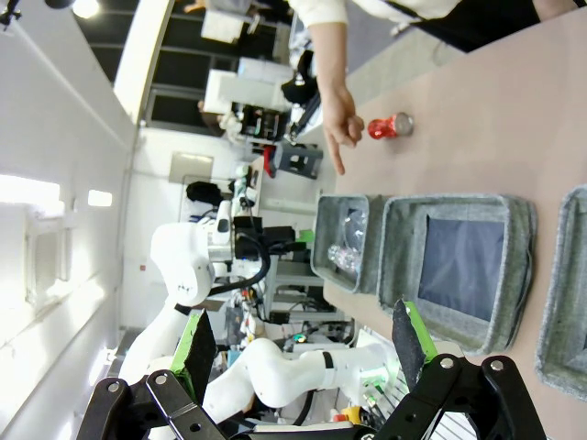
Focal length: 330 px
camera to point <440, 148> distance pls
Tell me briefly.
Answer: I'd say 0.60 metres.
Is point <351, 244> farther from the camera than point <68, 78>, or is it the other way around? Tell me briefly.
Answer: Point <68, 78>, I'd say.
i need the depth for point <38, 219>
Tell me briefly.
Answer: 2.22 metres.
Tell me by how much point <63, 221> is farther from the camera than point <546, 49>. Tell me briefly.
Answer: 2.44 metres.
